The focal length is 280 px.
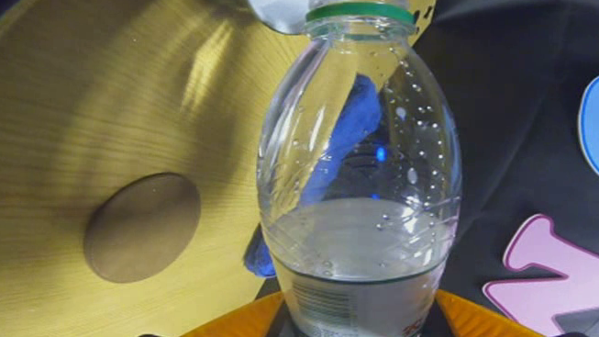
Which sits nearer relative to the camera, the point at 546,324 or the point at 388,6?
the point at 388,6

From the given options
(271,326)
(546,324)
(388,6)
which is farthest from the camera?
(546,324)

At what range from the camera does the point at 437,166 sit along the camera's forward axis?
0.074 metres

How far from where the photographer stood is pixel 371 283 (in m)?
0.077

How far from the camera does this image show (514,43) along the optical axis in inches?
15.33

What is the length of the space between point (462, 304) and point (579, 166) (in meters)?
0.498

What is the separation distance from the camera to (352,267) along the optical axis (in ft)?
0.255

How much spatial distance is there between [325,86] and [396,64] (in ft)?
0.074

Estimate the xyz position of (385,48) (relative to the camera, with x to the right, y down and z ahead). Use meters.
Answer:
(0.024, -0.043, 0.075)

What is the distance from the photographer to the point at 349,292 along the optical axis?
0.080 metres

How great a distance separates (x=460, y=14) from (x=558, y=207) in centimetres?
51.1

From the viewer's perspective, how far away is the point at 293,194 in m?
0.082

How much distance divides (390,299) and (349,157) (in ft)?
0.182

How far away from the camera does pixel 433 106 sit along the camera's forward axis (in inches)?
2.92

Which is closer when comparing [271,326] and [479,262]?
[271,326]

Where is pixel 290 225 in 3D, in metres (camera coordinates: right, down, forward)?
(-0.003, 0.020, 0.085)

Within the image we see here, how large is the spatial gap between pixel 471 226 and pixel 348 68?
458 mm

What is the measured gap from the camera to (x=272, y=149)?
0.085 metres

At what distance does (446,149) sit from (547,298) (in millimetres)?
515

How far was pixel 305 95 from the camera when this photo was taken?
0.079 m

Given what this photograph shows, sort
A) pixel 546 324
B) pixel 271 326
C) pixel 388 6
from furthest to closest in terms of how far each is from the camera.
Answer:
pixel 546 324 > pixel 271 326 > pixel 388 6

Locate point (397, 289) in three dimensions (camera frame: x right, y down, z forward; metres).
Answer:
(0.031, 0.045, 0.078)

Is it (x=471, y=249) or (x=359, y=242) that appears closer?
(x=359, y=242)
